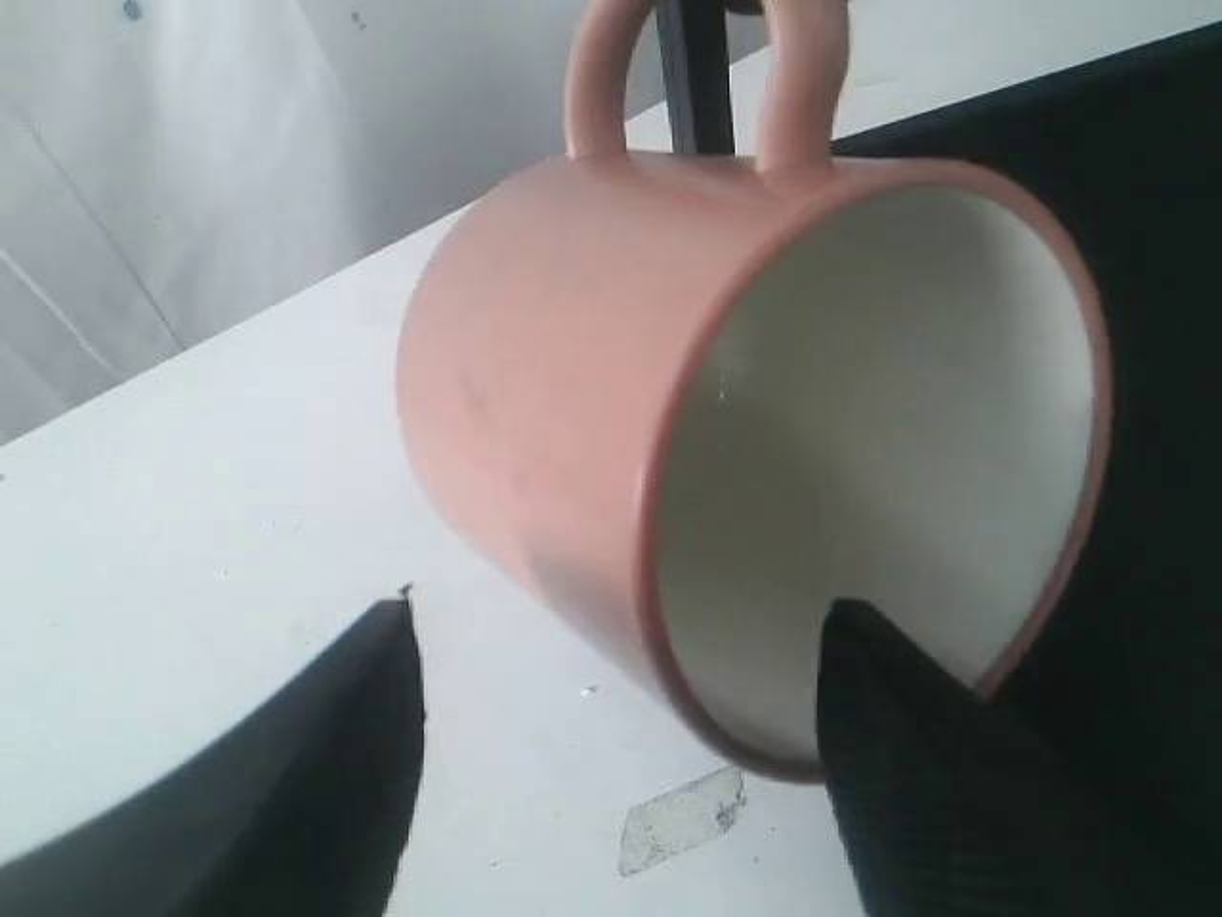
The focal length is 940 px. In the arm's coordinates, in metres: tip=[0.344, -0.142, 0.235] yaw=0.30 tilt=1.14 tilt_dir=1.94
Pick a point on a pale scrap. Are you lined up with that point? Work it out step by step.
Pale scrap: at (680, 820)
Spot straight below the gripper: (621, 666)
Gap right in the picture ~ -0.010 m, ignoring height (the point only appears right of the landing spot because of the viewpoint)
Gap up in the picture ~ 0.069 m, ignoring height (the point only appears below the landing spot because of the viewpoint)
Picture right, in the arm's axes = (cos(yaw), sin(yaw)) = (cos(0.30), sin(0.30)) = (0.955, 0.296)
Picture up, in the arm's axes = (-sin(yaw), cos(yaw)) = (-0.296, 0.955)
Move = gap right * picture right + gap up * picture up = -0.010 * (0.955, 0.296) + 0.069 * (-0.296, 0.955) = (-0.030, 0.063) m
Goal = tip + move = (0.344, -0.142) + (-0.030, 0.063) = (0.314, -0.079) m
Length of the move = sqrt((-0.030)**2 + 0.063**2) = 0.070 m
Lined up (within 0.02 m)? 0.070 >= 0.02, so no
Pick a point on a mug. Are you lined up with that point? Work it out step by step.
Mug: at (556, 404)
Spot straight below the gripper: (621, 666)
Gap right in the picture ~ -0.004 m
Gap up in the picture ~ 0.021 m
Picture right, in the arm's axes = (cos(yaw), sin(yaw)) = (cos(0.30), sin(0.30)) = (0.955, 0.296)
Picture up, in the arm's axes = (-sin(yaw), cos(yaw)) = (-0.296, 0.955)
Move = gap right * picture right + gap up * picture up = -0.004 * (0.955, 0.296) + 0.021 * (-0.296, 0.955) = (-0.010, 0.019) m
Goal = tip + move = (0.344, -0.142) + (-0.010, 0.019) = (0.334, -0.123) m
Length of the move = sqrt((-0.010)**2 + 0.019**2) = 0.021 m
Lined up (within 0.02 m)? 0.021 >= 0.02, so no
